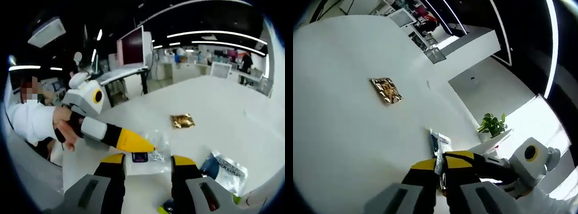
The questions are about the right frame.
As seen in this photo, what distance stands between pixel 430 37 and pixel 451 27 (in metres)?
2.29

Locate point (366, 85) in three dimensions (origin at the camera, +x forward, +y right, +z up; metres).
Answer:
(0.154, -0.119, 0.037)

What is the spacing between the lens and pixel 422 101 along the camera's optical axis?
316 millimetres

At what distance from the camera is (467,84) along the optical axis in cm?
342.1

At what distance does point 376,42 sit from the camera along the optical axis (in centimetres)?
24.7

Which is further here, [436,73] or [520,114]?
[520,114]

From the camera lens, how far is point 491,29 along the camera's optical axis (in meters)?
2.19

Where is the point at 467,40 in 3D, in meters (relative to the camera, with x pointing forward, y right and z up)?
(2.482, 0.861, 1.875)

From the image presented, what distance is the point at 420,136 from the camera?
21.3 centimetres

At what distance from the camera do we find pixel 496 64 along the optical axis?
3.20 m

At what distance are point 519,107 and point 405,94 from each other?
9.658 ft

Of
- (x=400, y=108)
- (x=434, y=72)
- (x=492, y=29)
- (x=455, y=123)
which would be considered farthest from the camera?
(x=492, y=29)

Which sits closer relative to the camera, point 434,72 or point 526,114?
point 434,72

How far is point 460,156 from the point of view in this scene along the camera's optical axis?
0.458ft

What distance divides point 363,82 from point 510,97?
10.353 ft

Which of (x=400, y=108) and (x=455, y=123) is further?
(x=455, y=123)

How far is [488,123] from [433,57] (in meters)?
1.71

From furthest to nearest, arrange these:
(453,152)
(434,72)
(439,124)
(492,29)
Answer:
1. (492,29)
2. (434,72)
3. (439,124)
4. (453,152)

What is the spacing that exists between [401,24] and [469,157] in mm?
1876

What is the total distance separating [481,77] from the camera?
326.3cm

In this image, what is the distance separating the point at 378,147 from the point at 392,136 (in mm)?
33

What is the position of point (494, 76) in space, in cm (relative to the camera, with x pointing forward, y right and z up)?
(301.9, 192.5, 101.9)

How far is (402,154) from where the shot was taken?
0.15 meters
